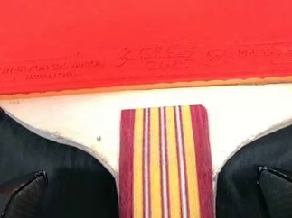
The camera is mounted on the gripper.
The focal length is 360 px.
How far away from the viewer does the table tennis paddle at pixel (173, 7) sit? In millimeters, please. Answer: 126mm or so.
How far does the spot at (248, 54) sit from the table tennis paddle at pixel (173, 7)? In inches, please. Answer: 1.2in or so.
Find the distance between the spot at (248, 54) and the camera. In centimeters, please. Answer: 11.3cm, roughly.
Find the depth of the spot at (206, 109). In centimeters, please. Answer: 10.6cm, roughly.
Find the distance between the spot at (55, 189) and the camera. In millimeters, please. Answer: 110mm.
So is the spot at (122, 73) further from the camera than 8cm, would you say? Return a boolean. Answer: true
